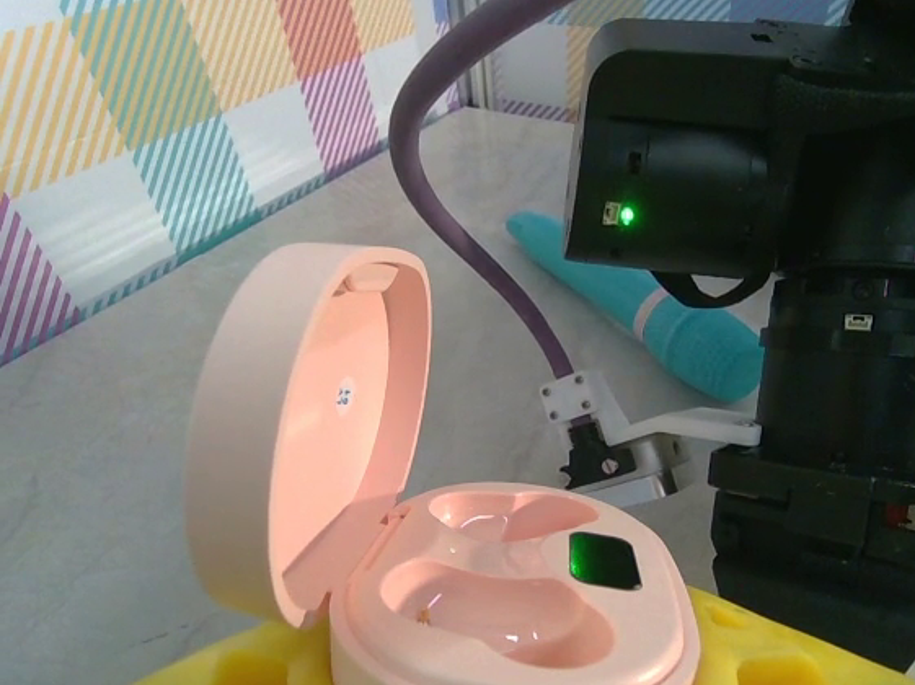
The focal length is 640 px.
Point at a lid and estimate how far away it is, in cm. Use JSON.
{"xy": [313, 380], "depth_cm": 9.0}
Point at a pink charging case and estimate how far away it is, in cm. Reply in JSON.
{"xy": [516, 636], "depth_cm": 6.7}
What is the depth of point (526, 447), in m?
0.333
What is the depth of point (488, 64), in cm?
75.9
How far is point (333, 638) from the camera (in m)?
0.065
